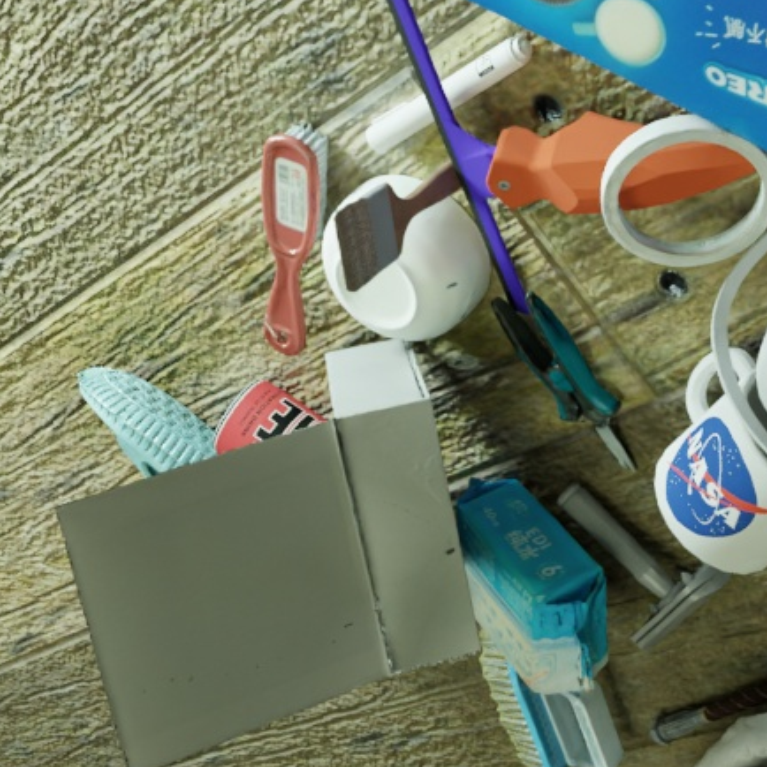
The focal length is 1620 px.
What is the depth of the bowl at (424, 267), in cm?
99.9
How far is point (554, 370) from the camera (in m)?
0.995
